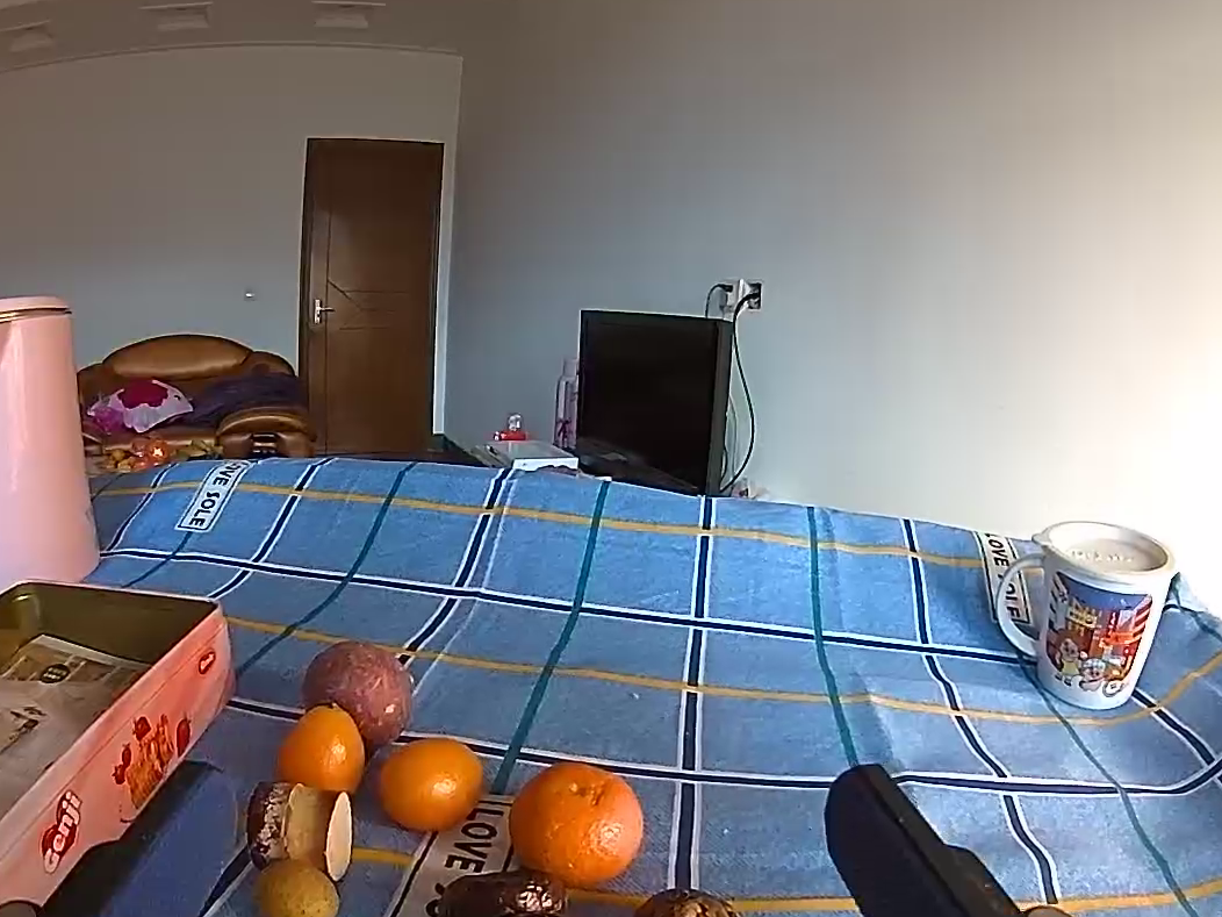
- With respect to the tall pink kettle, is the small orange at x=426, y=781 on the right or the left as seen in the photo?
= right
- Destination is the small orange at x=426, y=781. Moving the tall pink kettle there: closer to the camera or farther from the camera?
= closer
- Horizontal direction for moving the larger orange at x=575, y=824 to the tall pink kettle? (left/right)
= left
